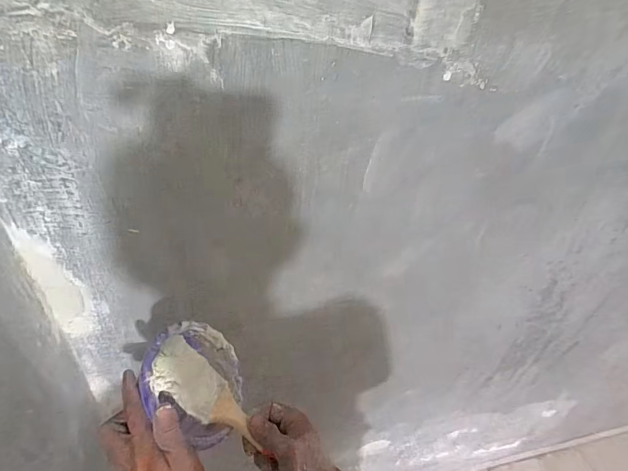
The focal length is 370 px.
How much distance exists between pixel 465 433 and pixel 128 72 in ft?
3.93

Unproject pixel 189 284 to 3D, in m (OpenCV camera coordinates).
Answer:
(-0.158, 0.062, 0.467)

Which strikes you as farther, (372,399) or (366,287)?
(372,399)

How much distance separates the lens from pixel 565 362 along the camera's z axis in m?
0.93

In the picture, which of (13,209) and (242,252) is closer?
(13,209)

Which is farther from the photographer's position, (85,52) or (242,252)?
(242,252)

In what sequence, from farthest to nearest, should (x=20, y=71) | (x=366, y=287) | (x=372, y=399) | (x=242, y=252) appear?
(x=372, y=399) > (x=366, y=287) > (x=242, y=252) > (x=20, y=71)

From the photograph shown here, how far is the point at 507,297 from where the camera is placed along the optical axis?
68.8 centimetres

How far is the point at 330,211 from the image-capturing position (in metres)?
0.45

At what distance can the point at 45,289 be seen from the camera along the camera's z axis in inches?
17.20

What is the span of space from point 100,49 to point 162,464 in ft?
1.16

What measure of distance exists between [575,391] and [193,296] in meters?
1.14

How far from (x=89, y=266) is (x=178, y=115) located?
21.4cm

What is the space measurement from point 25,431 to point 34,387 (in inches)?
1.69

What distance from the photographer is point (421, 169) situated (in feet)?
1.47

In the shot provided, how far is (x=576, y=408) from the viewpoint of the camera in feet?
3.62

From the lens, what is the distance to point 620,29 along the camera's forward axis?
0.39m

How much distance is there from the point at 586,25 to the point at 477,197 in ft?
0.70

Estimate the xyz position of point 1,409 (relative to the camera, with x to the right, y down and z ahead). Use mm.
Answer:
(-293, 164, 345)

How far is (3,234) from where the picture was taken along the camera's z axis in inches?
14.64

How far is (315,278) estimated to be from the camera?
519 millimetres

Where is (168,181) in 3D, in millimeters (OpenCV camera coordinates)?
(-153, -56, 386)

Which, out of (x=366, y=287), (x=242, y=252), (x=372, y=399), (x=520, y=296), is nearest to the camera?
(x=242, y=252)
